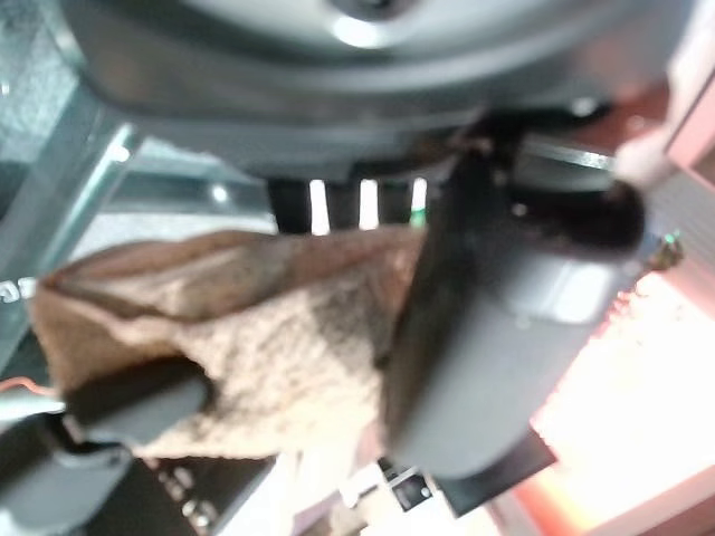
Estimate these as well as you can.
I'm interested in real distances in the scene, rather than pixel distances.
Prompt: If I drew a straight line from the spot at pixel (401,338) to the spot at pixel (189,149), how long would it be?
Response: 0.063 m.

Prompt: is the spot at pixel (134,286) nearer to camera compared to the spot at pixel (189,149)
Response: No.

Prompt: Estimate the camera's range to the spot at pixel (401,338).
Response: 0.084 m.

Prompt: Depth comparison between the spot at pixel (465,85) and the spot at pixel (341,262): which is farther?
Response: The spot at pixel (341,262).

